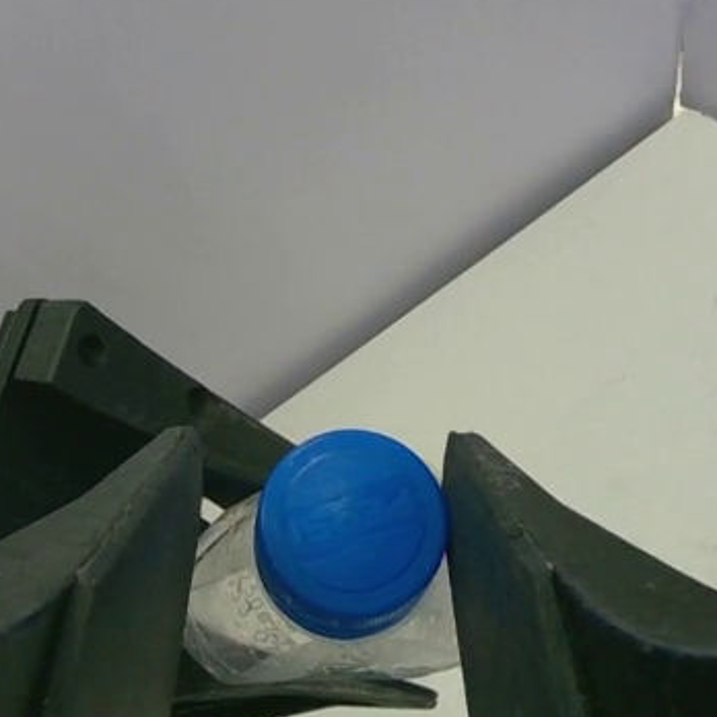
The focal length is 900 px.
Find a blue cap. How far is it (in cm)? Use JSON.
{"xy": [351, 507], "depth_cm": 13.1}
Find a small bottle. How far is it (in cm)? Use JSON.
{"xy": [320, 588], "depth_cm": 12.9}
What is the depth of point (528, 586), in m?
0.084
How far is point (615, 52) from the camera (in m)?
0.846
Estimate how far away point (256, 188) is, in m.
0.678
